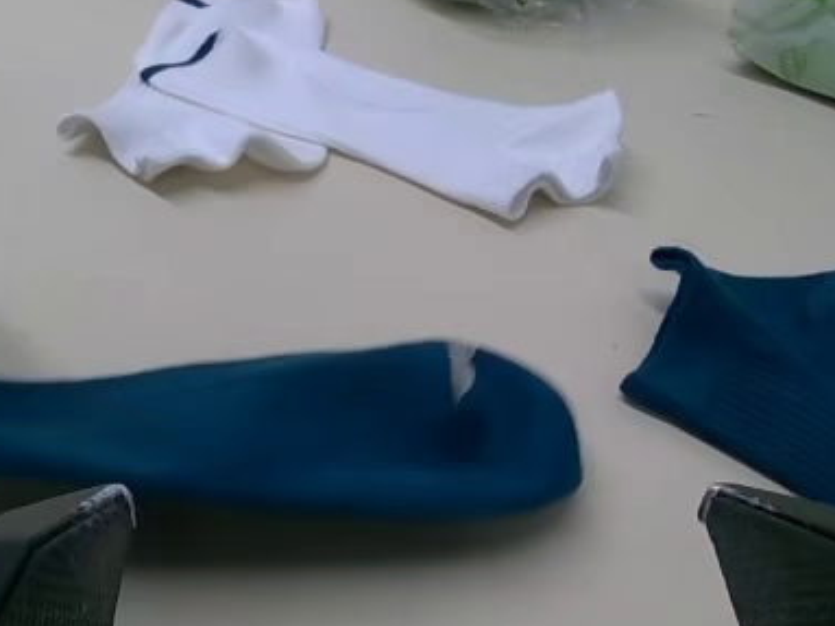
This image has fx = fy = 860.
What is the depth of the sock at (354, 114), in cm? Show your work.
Real size ≈ 19.0 cm
Edge pixels: (140, 72), (610, 165)
Apparent size = √((610 − 140)² + (165 − 72)²) = 479 px
Distance = focal length × real size ÷ apparent size = 860 × 19.0 ÷ 479 = 34.1 cm
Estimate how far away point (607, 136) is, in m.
0.316
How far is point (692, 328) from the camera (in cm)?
23.8
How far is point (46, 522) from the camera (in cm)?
8.2
